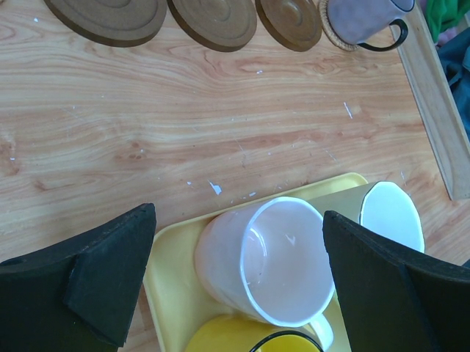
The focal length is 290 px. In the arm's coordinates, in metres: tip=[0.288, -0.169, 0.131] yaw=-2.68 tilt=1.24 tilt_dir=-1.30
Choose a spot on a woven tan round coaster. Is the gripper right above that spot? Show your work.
Woven tan round coaster: at (335, 39)
Spot straight below the gripper: (173, 235)
Error right in the image ≈ 0.219 m
Error up in the image ≈ 0.312 m
Image right, in the arm's axes = (cos(yaw), sin(yaw)) = (cos(-2.68), sin(-2.68)) = (-0.895, -0.445)
Image up, in the arm's axes = (-sin(yaw), cos(yaw)) = (0.445, -0.895)
Move = error right * image right + error up * image up = 0.219 * (-0.895, -0.445) + 0.312 * (0.445, -0.895) = (-0.057, -0.377) m
Target = tip + move = (0.288, -0.169) + (-0.057, -0.377) = (0.231, -0.546) m
Length of the move = sqrt((-0.057)^2 + (-0.377)^2) = 0.381 m
Lined up (within 0.02 m)? 0.381 >= 0.02, so no
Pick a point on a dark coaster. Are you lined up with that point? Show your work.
Dark coaster: at (221, 25)
Spot straight below the gripper: (173, 235)
Error right in the image ≈ 0.028 m
Error up in the image ≈ 0.235 m
Image right, in the arm's axes = (cos(yaw), sin(yaw)) = (cos(-2.68), sin(-2.68)) = (-0.895, -0.445)
Image up, in the arm's axes = (-sin(yaw), cos(yaw)) = (0.445, -0.895)
Move = error right * image right + error up * image up = 0.028 * (-0.895, -0.445) + 0.235 * (0.445, -0.895) = (0.080, -0.223) m
Target = tip + move = (0.288, -0.169) + (0.080, -0.223) = (0.368, -0.392) m
Length of the move = sqrt(0.080^2 + (-0.223)^2) = 0.237 m
Lined up (within 0.02 m)? 0.237 >= 0.02, so no
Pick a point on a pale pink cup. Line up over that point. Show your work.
Pale pink cup: at (356, 20)
Spot straight below the gripper: (173, 235)
Error right in the image ≈ 0.219 m
Error up in the image ≈ 0.315 m
Image right, in the arm's axes = (cos(yaw), sin(yaw)) = (cos(-2.68), sin(-2.68)) = (-0.895, -0.445)
Image up, in the arm's axes = (-sin(yaw), cos(yaw)) = (0.445, -0.895)
Move = error right * image right + error up * image up = 0.219 * (-0.895, -0.445) + 0.315 * (0.445, -0.895) = (-0.056, -0.379) m
Target = tip + move = (0.288, -0.169) + (-0.056, -0.379) = (0.232, -0.548) m
Length of the move = sqrt((-0.056)^2 + (-0.379)^2) = 0.383 m
Lined up already (within 0.02 m)? 0.383 >= 0.02, so no
